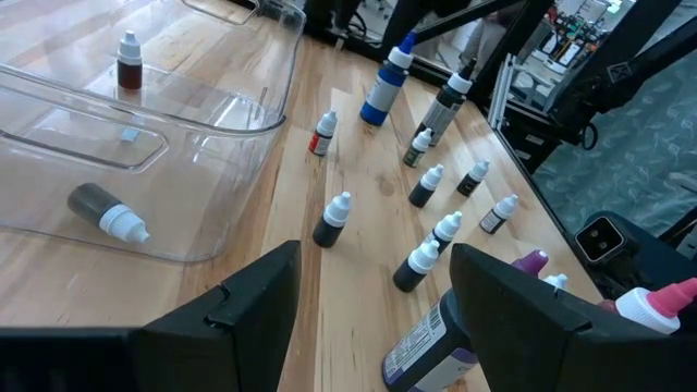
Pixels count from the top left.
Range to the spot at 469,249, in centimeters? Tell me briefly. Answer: Estimated at 9.8 cm.
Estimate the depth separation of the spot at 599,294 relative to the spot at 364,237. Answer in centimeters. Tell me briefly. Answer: About 8.1 cm further away.
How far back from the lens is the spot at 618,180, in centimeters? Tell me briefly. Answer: Depth: 188.4 cm.
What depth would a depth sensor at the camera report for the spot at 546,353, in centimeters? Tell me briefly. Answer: Maybe 6.2 cm.
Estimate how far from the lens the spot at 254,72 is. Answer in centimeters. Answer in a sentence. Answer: I'd estimate 44.0 cm.
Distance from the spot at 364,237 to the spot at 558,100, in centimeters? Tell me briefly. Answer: About 72.0 cm, straight-line.
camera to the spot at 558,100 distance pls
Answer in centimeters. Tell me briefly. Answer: Around 79.1 cm.
